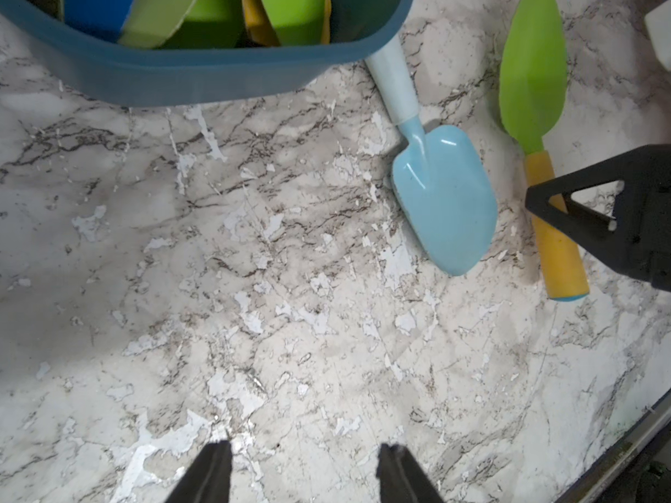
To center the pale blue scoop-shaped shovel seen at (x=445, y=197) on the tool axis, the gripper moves 3.6 in to the right and 0.4 in up.
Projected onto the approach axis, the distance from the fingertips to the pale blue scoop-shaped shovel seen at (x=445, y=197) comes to 6.6 in.
